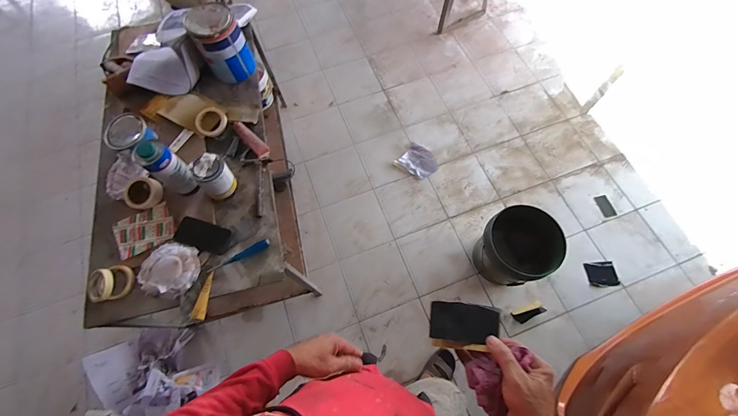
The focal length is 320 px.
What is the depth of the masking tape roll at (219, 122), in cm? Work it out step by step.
Edges: (194, 121), (228, 121)
Physical size parallel to the image plane ≈ 11.9 cm
Apparent size = 228 - 194 = 34 px
Depth = focal length * physical size / apparent size = 320 * 11.9 / 34 = 112.0 cm
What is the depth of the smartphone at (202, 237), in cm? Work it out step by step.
Edges: (176, 229), (229, 247)
Physical size parallel to the image plane ≈ 17.4 cm
Apparent size = sqrt((229 - 176)^2 + (247 - 229)^2) = 56 px
Depth = focal length * physical size / apparent size = 320 * 17.4 / 56 = 99.4 cm
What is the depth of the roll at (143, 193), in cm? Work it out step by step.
Edges: (123, 193), (163, 193)
Physical size parallel to the image plane ≈ 12.9 cm
Apparent size = 163 - 123 = 40 px
Depth = focal length * physical size / apparent size = 320 * 12.9 / 40 = 103.2 cm
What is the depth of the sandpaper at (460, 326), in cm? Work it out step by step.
Edges: (429, 322), (499, 330)
Physical size parallel to the image plane ≈ 11.5 cm
Apparent size = sqrt((499 - 429)^2 + (330 - 322)^2) = 70 px
Depth = focal length * physical size / apparent size = 320 * 11.5 / 70 = 52.6 cm
